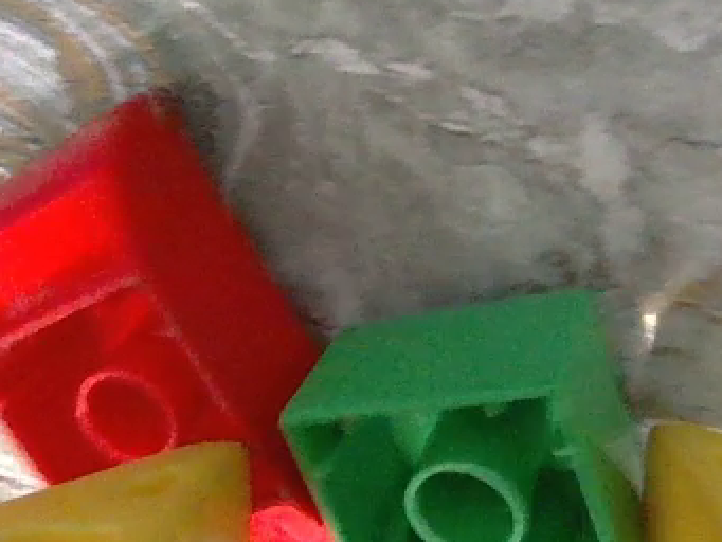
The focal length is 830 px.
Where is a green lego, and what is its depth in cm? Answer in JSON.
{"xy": [462, 439], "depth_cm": 8.3}
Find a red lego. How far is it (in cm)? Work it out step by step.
Position in the image: (113, 312)
Endpoints: (20, 441), (278, 291)
Span in pixels = sqrt((278 - 20)^2 + (441 - 291)^2) = 298 px
Real span ≈ 3.7 cm
Depth = focal length * real span / span in pixels = 830 * 3.7 / 298 = 10.3 cm
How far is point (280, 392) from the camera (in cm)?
10.1
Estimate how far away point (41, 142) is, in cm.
11.3
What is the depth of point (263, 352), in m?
0.10
